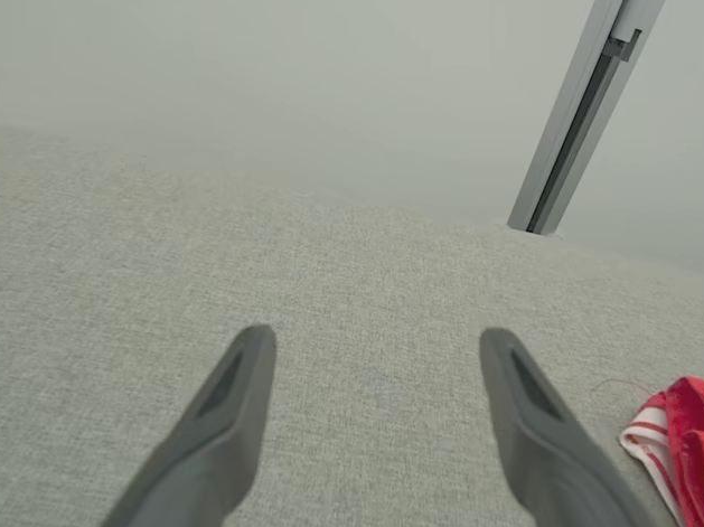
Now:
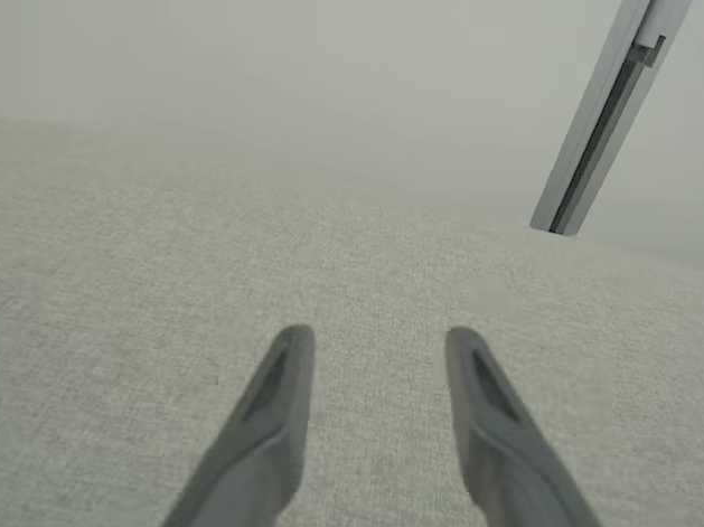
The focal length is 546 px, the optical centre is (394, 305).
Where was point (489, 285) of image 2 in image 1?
[462, 291]
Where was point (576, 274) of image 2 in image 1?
[552, 277]
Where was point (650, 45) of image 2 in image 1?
[626, 39]
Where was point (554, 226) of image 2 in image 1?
[531, 225]
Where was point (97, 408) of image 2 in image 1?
[40, 439]
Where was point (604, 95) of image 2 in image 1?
[581, 90]
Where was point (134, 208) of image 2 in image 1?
[90, 217]
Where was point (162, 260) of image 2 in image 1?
[117, 273]
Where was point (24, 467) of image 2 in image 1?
out of view
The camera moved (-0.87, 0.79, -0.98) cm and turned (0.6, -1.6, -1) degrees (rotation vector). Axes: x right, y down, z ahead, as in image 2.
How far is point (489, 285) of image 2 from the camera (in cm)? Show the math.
Same point in image 1: (462, 291)
Lens distortion: small
With the camera's turn undone = (462, 291) rotated by (-0.6, 1.6, 1) degrees = (478, 298)
Shift in y = 298 - 285 = 13 px
Pixels from centre = 298 - 305 = -7 px
Depth = (focal length * move down - pixels from centre * move ahead) / shift = (546 * 0.79 - (-7) * (-0.98)) / 13 = (431.34 - 6.86) / 13 = 424.48 / 13 = 32.7 cm
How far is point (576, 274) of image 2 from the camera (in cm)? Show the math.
Same point in image 1: (552, 277)
Lens distortion: small
With the camera's turn undone = (552, 277) rotated by (-0.6, 1.6, 1) degrees = (569, 285)
Shift in y = 285 - 274 = 11 px
Pixels from centre = 285 - 305 = -20 px
Depth = (focal length * move down - pixels from centre * move ahead) / shift = (546 * 0.79 - (-20) * (-0.98)) / 11 = (431.34 - 19.6) / 11 = 411.74 / 11 = 37.4 cm
